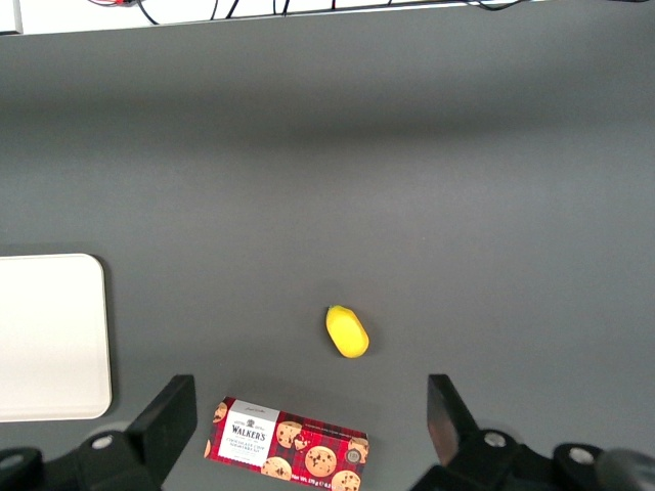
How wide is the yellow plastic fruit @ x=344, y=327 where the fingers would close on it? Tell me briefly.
Looks like 4.6 centimetres.
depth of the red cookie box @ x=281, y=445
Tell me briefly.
56.1 centimetres from the camera.
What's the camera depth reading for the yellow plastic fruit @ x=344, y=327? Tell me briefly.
56.2 centimetres or so.
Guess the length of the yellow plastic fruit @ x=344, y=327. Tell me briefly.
About 7.9 centimetres, I think.
